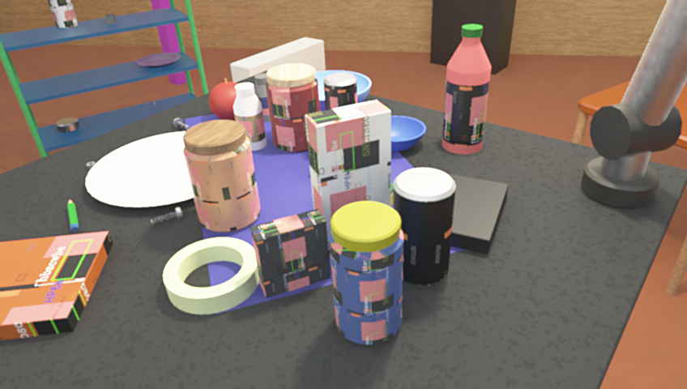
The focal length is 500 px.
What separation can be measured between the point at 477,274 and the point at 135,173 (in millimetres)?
567

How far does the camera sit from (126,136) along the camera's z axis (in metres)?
0.96

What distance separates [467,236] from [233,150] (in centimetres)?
30.8

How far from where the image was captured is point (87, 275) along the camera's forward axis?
0.59 metres

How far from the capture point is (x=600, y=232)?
646 millimetres

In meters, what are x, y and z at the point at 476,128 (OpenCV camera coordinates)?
(0.217, -0.107, 0.820)

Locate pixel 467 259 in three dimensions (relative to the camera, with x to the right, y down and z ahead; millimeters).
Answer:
(151, 79, 612)

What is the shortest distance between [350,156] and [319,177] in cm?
4.2

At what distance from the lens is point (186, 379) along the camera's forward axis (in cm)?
48.2

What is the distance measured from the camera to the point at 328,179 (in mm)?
570

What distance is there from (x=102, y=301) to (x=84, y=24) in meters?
1.79

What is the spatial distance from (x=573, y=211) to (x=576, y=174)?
105 mm

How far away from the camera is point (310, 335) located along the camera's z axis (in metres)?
0.52

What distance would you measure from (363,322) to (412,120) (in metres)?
0.49

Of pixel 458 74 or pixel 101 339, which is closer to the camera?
pixel 101 339

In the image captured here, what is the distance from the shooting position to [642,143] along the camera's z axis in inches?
25.16

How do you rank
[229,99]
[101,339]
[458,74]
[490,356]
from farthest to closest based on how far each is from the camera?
1. [229,99]
2. [458,74]
3. [101,339]
4. [490,356]

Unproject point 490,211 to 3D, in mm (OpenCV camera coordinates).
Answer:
(191, 23, 656)

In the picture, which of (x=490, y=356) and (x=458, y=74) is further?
(x=458, y=74)

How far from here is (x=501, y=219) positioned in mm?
680

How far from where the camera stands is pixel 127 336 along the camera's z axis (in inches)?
20.96

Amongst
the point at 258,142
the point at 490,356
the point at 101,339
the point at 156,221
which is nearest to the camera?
the point at 490,356
